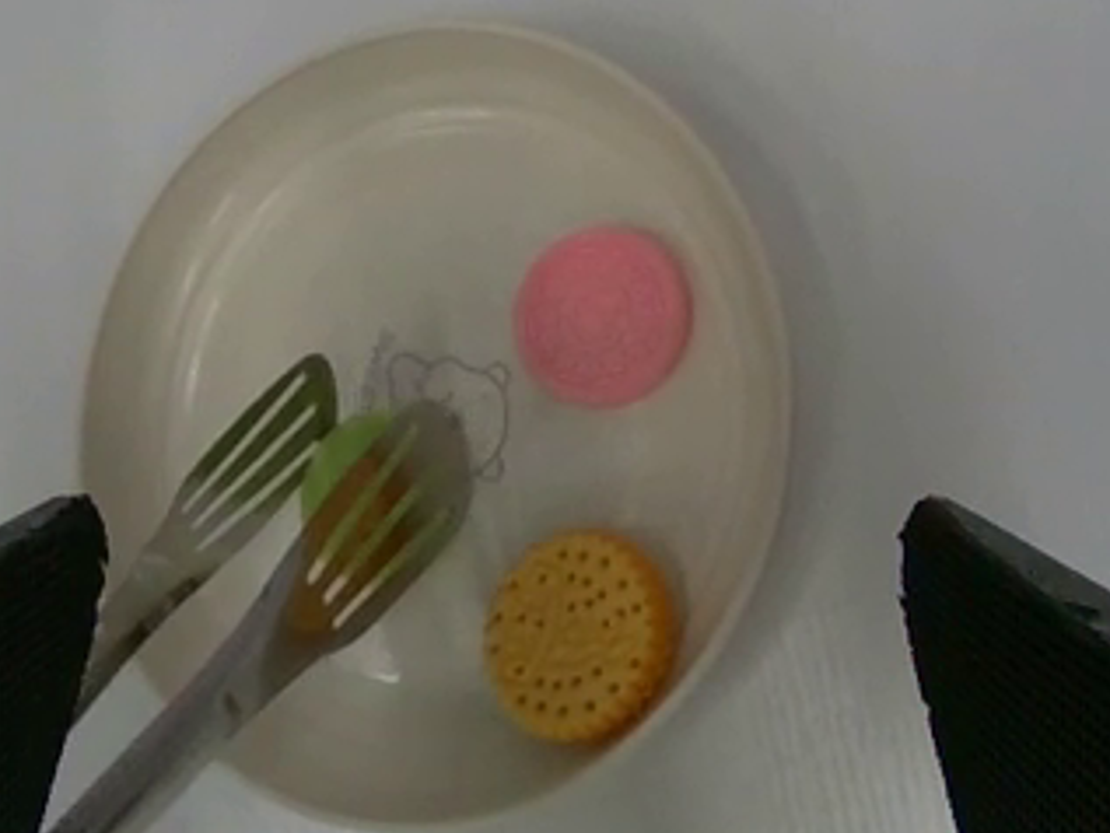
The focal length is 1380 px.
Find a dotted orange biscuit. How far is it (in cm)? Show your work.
Pixel: (583, 631)
Opposite edges: (581, 533), (581, 743)
Span in pixels = 743 - 533 = 210 px
Physical span ≈ 4.6 cm
Distance from the camera = focal length × physical span / span in pixels = 1380 × 4.6 / 210 = 30.2 cm
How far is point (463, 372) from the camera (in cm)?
34.8
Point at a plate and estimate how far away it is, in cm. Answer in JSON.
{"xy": [365, 215], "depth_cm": 36.6}
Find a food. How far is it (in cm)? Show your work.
Pixel: (600, 316)
Opposite edges: (539, 381), (667, 252)
Span in pixels = √((667 - 539)² + (381 - 252)²) = 182 px
Physical span ≈ 4.4 cm
Distance from the camera = focal length × physical span / span in pixels = 1380 × 4.4 / 182 = 33.4 cm
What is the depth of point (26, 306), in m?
0.424
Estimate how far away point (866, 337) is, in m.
0.313
